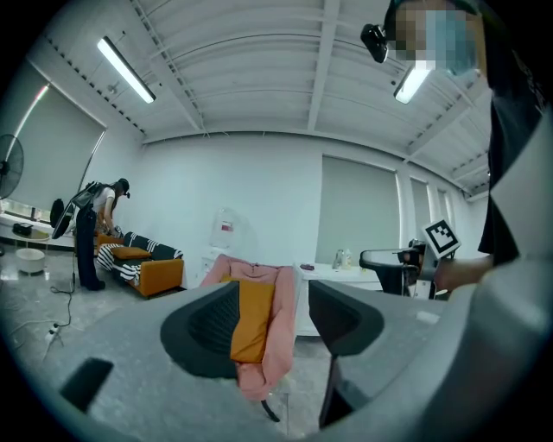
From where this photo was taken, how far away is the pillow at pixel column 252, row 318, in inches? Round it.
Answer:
24 inches.
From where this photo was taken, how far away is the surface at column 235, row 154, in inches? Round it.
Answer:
78 inches.
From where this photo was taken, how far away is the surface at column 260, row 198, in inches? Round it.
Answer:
70 inches.
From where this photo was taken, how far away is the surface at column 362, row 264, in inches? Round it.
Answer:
8 inches.
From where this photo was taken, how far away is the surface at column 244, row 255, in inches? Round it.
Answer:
64 inches.
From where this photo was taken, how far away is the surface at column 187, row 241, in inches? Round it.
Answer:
68 inches.
